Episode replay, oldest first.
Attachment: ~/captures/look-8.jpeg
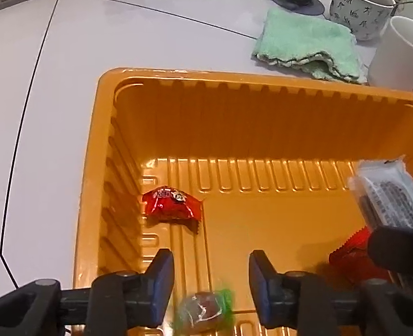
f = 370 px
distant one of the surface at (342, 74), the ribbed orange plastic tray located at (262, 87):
surface at (342, 74)
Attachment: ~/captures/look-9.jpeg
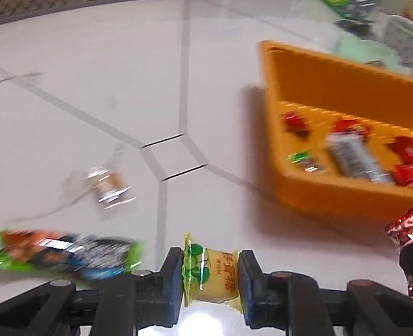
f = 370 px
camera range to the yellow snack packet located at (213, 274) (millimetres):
135
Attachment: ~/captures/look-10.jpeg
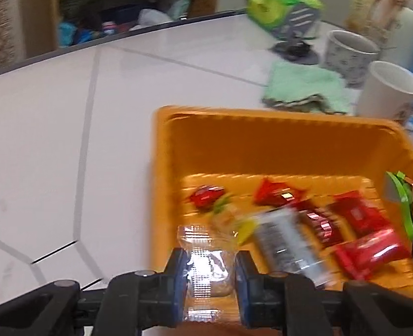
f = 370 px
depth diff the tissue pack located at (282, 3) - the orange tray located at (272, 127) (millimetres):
271
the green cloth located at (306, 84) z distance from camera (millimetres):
500
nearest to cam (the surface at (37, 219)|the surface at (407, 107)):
surface at (37, 219)
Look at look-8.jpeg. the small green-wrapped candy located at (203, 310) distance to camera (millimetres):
197
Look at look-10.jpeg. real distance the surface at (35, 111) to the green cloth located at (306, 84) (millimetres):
368
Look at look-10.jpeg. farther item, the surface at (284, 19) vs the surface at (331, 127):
surface at (284, 19)
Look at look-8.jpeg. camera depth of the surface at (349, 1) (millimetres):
415
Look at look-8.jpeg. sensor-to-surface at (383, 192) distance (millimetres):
158
